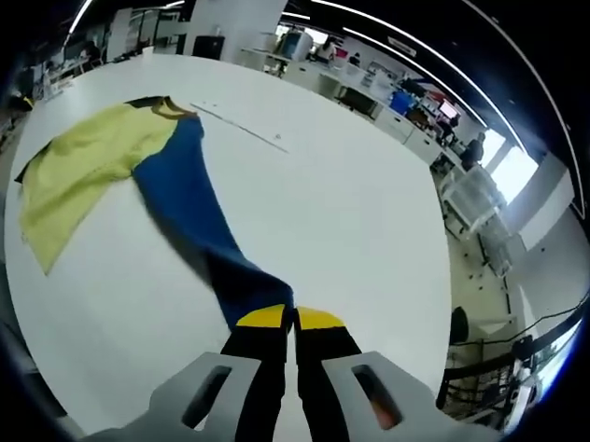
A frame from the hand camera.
Depth comparison of the blue sleeve at (197, 215) and point (419, 176): the farther is point (419, 176).
In this image, the depth of point (267, 264) is roughly 0.215 m.
In camera coordinates, point (420, 325) has a depth of 0.221 m.
The camera sees point (368, 89) at a depth of 1.757 m.
Checking point (149, 195) against point (248, 304), the one with less depth is point (248, 304).
The camera sees point (217, 165) at a depth of 0.284 m.
The blue sleeve at (197, 215) lies at a distance from point (149, 195) of about 0.078 m.
Point (248, 304) and point (368, 89) sit about 2.395 m from each other.
